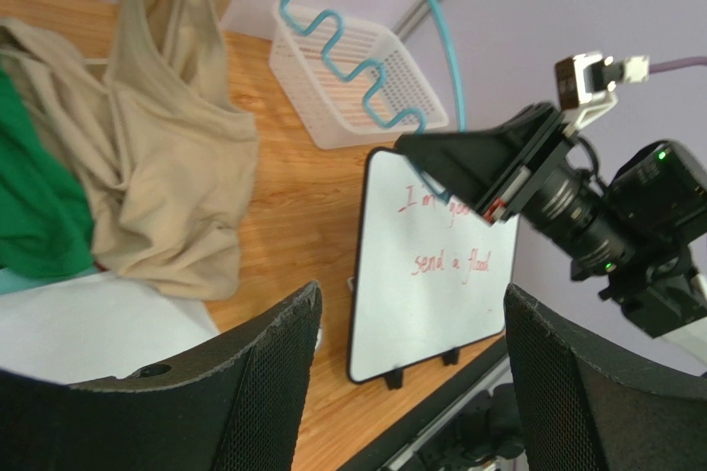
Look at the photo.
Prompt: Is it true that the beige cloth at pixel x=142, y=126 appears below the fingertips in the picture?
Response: No.

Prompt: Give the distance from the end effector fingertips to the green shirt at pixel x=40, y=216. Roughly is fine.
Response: 396 mm.

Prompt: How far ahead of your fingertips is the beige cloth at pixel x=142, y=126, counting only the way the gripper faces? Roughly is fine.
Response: 290 mm.

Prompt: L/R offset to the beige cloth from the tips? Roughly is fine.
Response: Left: 287 mm.

